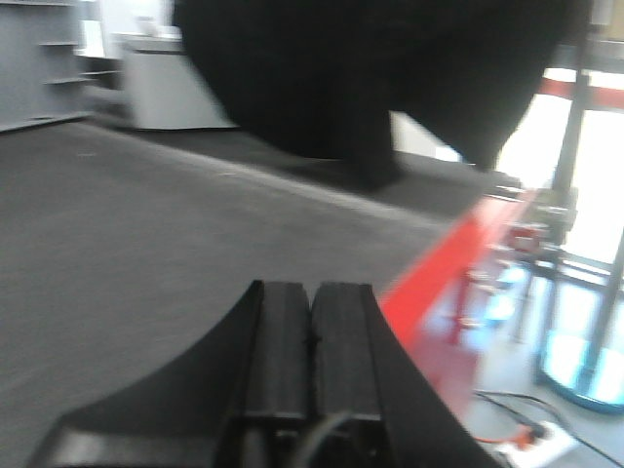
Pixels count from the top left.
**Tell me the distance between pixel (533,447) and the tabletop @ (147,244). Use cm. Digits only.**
112.9

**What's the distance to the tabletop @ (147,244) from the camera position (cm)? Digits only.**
48.7

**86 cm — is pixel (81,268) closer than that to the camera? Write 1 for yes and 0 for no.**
1

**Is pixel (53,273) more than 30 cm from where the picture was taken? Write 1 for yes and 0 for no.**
1

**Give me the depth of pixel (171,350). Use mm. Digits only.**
333

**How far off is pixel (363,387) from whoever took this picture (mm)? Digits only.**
83

